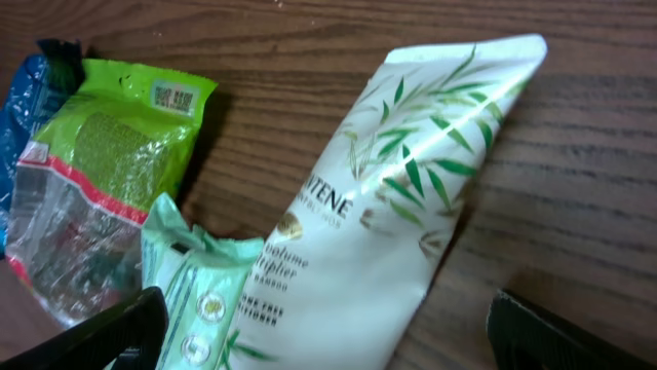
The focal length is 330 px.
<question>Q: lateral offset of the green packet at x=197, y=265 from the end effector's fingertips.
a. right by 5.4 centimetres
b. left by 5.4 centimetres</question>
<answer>b. left by 5.4 centimetres</answer>
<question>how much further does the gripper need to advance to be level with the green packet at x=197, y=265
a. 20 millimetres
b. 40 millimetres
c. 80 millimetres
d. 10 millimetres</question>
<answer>b. 40 millimetres</answer>
